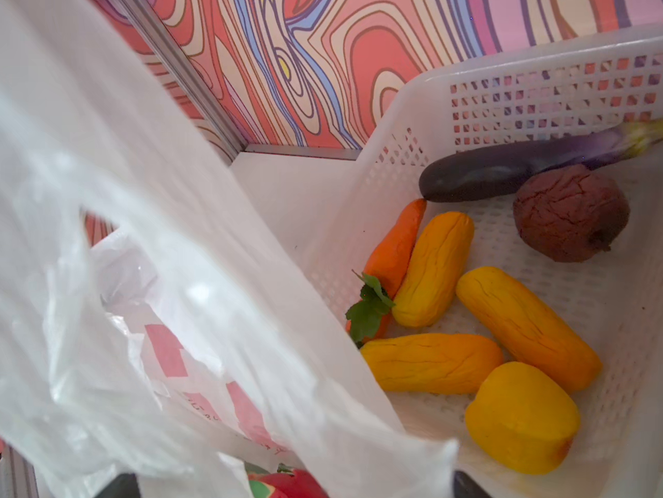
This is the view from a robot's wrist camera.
In image coordinates, the gripper lies on the following side of the white lattice basket at pixel x=657, y=333: left.
To align with the gripper, the eggplant must be shifted in the image frame to the left.
From the camera's view, relative to the white lattice basket at pixel x=657, y=333, the carrot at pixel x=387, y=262 is on the left.
Pushing the white lattice basket at pixel x=657, y=333 to the carrot moves it, in depth from the camera, farther
Sliding the carrot over to the eggplant would move it in the image in this vertical direction: up.
The eggplant is the target; the vertical direction the white lattice basket at pixel x=657, y=333 needs to travel in the image is up.
